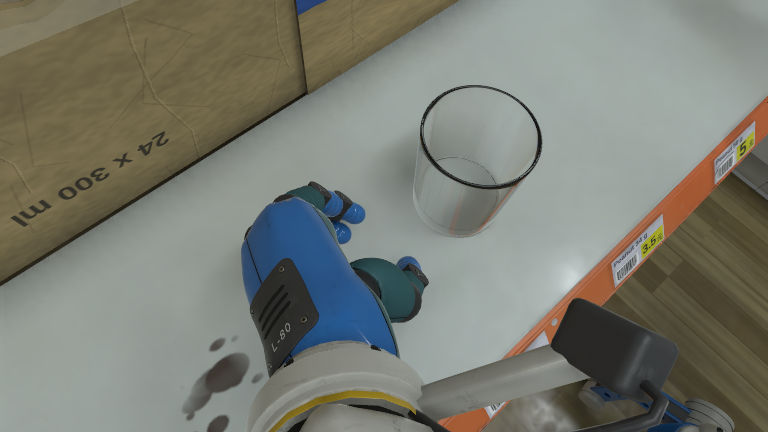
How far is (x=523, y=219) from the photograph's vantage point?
1.299ft

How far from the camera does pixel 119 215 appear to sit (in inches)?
14.92

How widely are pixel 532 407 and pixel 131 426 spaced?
108.9 centimetres

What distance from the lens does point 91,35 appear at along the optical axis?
26.3 centimetres

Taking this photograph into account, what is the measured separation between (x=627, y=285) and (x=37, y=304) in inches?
54.00

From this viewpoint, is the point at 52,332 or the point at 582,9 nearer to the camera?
the point at 52,332

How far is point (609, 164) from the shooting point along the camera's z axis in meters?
0.423

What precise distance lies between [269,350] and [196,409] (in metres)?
0.171

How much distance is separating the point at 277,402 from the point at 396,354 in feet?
0.163

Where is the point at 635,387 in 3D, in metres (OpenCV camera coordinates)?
(0.062, 0.042, 0.121)

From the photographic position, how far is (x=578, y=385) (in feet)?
4.056

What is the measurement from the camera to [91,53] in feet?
0.888

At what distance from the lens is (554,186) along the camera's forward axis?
1.347 feet

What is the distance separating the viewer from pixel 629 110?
449mm

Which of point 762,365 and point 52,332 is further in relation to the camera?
point 762,365

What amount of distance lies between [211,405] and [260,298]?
6.36 inches

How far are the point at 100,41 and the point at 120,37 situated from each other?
11 mm

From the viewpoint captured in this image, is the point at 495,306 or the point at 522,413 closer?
the point at 495,306

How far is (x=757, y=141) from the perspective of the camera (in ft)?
1.552

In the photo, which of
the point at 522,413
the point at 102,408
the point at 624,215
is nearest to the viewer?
the point at 102,408

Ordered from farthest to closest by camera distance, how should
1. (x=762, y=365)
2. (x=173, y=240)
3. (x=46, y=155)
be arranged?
(x=762, y=365), (x=173, y=240), (x=46, y=155)

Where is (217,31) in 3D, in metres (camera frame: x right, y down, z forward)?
(-0.109, -0.121, 0.321)

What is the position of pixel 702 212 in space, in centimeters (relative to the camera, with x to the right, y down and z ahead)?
(95.4, -1.0, 146.7)
